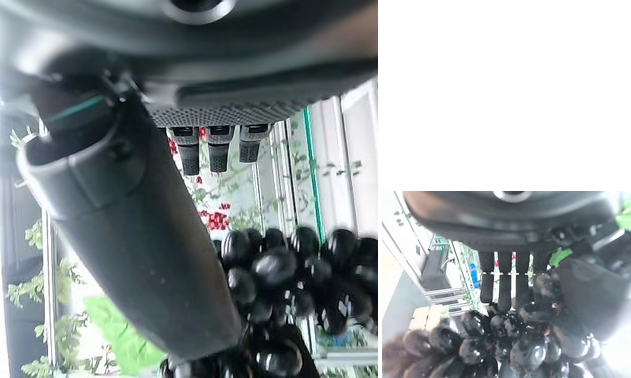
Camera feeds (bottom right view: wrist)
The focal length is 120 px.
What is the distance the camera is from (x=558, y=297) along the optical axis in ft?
0.254

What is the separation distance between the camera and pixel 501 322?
102mm

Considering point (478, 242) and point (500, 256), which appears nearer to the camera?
point (478, 242)

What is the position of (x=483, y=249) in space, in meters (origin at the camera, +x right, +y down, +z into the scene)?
(-0.019, -0.026, 0.078)

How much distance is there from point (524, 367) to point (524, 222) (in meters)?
0.084

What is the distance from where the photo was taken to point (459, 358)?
0.086m

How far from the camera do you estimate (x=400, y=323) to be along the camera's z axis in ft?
1.820

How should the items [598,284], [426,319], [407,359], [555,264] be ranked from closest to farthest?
[598,284]
[407,359]
[555,264]
[426,319]

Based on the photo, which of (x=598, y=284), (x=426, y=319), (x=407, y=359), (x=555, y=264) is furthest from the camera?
(x=426, y=319)

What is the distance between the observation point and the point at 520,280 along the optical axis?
12.2 centimetres

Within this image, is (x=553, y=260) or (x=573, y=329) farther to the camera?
(x=553, y=260)

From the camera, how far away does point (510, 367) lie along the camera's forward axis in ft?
0.282

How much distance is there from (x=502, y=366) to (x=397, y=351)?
2.94 inches

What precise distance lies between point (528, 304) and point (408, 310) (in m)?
0.790

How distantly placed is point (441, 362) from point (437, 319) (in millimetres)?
672

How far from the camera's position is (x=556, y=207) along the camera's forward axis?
0.143 ft

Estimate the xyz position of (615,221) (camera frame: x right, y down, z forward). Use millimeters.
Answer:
(47, -30, 52)

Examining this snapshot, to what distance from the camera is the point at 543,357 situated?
7.3 centimetres

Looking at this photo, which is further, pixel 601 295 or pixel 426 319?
pixel 426 319

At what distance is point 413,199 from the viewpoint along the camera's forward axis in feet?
0.148

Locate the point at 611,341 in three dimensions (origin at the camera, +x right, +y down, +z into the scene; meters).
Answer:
(0.054, 0.029, 0.064)

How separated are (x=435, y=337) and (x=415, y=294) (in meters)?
0.828
